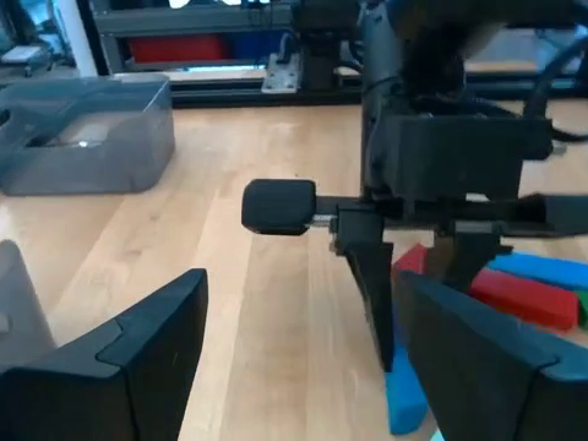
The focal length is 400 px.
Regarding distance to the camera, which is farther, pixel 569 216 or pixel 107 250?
pixel 107 250

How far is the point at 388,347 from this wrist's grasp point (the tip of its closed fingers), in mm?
130

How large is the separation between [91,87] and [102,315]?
333 mm

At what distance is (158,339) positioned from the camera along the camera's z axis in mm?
69

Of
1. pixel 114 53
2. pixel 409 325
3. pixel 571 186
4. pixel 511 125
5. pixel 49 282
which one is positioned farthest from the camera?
pixel 114 53

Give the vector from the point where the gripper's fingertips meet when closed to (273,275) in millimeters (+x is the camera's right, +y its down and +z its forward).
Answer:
(-18, 22, 200)

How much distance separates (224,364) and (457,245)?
0.153 meters

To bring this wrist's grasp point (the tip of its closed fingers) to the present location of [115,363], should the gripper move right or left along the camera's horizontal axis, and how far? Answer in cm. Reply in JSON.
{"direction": "left", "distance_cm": 2.9}

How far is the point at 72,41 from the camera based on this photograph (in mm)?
2147

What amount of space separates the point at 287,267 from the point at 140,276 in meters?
0.118

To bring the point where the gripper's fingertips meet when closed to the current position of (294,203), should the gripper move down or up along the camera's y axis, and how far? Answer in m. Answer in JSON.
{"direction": "up", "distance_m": 0.029}

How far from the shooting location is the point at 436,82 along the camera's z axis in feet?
0.700

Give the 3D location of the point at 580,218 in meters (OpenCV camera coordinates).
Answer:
(0.139, -0.001, 0.203)

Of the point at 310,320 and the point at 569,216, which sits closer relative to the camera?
the point at 569,216

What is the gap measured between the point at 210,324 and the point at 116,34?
2.219m

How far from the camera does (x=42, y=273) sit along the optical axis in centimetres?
31.2

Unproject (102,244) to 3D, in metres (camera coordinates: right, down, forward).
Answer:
(-0.171, 0.021, 0.340)

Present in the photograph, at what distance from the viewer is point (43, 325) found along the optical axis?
241 mm

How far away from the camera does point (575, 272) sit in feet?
0.947

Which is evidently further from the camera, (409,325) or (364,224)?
(364,224)

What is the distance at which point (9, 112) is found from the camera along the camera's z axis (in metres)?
0.439

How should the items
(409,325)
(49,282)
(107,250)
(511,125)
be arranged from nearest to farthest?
(409,325) < (511,125) < (49,282) < (107,250)

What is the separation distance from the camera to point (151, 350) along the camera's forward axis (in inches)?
2.61

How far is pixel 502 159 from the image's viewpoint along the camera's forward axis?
160 millimetres

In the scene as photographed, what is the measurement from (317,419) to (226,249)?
0.160m

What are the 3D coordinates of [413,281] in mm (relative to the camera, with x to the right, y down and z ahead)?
(29, 15, 98)
